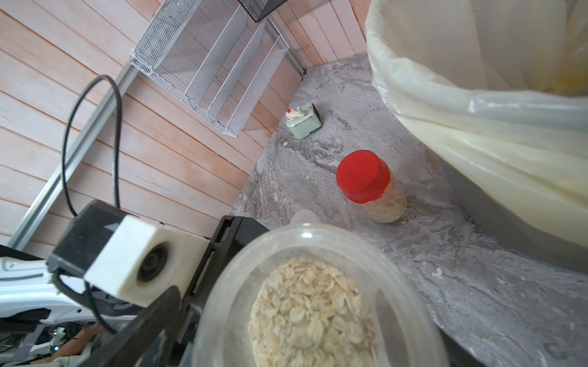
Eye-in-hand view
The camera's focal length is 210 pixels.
Need the left-right offset of the red-lidded jar wrt the fingertips.
A. 11.2 cm right
B. 11.2 cm left
A
how far forward along the gripper's pointing direction is the red-lidded jar relative to the finger tips
A. 18.0 cm
B. 9.0 cm
A
